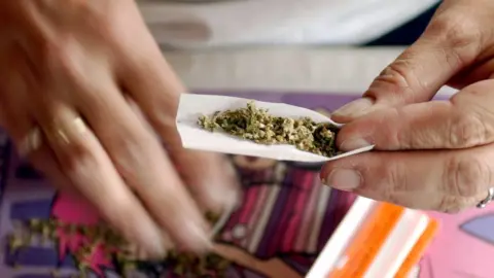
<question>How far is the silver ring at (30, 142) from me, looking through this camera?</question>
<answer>529 millimetres</answer>
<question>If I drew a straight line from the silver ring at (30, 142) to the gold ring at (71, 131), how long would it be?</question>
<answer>37 millimetres</answer>
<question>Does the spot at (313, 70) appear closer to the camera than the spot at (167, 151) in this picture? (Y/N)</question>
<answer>N</answer>
